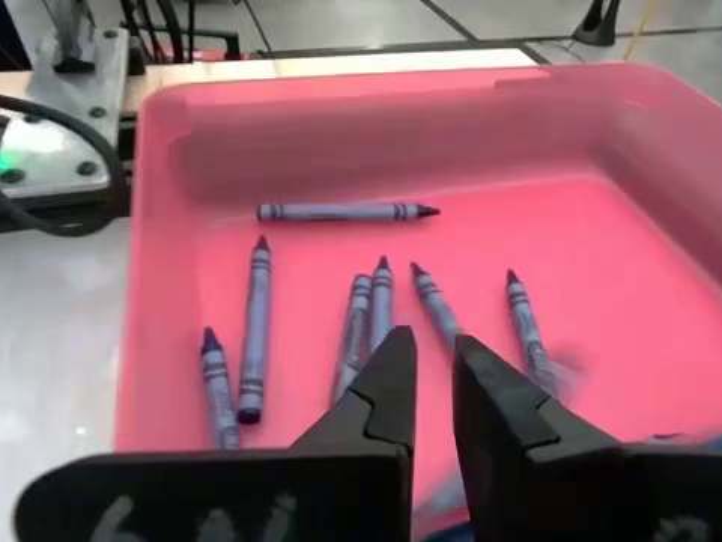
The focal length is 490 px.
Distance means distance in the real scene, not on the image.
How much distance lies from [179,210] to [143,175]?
0.054 metres

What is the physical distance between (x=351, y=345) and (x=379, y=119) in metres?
0.112

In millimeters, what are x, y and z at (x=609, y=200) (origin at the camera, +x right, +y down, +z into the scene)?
(142, -40, 270)

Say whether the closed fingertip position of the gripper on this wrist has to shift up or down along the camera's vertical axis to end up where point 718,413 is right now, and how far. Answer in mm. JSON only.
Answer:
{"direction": "down", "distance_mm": 36}

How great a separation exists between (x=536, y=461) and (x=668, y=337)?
0.593 ft

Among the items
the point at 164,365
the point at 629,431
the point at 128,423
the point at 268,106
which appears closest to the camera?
the point at 128,423

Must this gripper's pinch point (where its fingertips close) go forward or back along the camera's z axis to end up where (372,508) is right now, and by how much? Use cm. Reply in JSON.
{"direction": "back", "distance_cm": 7.2}

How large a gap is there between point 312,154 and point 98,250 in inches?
4.22

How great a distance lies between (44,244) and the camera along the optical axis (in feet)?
0.751

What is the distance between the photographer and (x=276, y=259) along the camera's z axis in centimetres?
22.2

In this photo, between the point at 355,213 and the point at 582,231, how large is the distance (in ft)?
0.393

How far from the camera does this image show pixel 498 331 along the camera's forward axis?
0.200 metres

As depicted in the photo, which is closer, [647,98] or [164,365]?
[164,365]

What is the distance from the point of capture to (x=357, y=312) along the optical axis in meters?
0.195

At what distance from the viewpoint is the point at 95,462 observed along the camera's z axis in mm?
36

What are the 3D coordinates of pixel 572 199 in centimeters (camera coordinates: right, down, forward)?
(12.0, -4.0, 26.9)

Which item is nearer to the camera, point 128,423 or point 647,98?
point 128,423

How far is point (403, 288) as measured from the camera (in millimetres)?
214

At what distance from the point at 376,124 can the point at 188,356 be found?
0.447 ft

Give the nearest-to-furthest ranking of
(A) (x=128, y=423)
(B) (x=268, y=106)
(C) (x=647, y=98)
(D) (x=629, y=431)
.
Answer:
1. (A) (x=128, y=423)
2. (D) (x=629, y=431)
3. (B) (x=268, y=106)
4. (C) (x=647, y=98)

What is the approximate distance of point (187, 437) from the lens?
5.69 inches

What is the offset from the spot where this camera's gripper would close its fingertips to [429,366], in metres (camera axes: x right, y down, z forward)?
(0.010, 0.018, 0.077)

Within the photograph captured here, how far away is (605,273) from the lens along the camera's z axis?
229 mm

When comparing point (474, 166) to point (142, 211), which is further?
point (474, 166)

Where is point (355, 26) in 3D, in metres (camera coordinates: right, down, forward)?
(-0.026, -1.348, 2.682)

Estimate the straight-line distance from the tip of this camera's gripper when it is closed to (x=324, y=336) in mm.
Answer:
91

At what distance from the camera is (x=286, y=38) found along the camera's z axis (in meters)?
2.502
